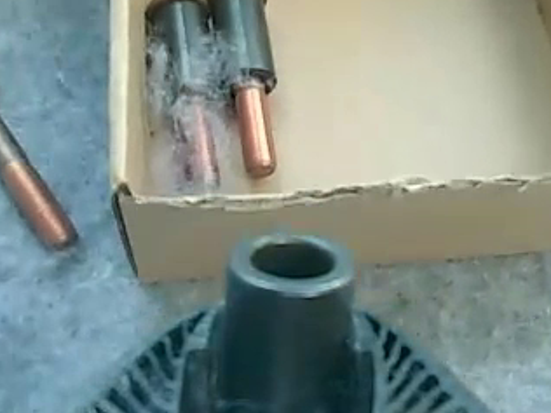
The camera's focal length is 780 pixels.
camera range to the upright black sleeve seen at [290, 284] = 110 millimetres
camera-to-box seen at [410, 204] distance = 197 millimetres
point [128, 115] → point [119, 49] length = 19 millimetres
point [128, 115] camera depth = 194 millimetres
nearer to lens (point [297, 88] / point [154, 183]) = point [154, 183]
